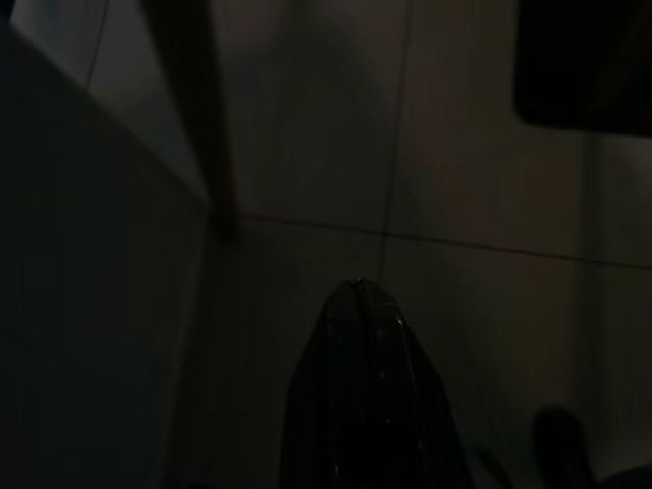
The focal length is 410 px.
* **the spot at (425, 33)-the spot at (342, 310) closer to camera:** the spot at (342, 310)
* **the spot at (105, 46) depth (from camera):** 30.8 in
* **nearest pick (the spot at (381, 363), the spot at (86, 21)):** the spot at (381, 363)
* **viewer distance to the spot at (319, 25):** 31.8 in
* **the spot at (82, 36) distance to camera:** 31.0 in
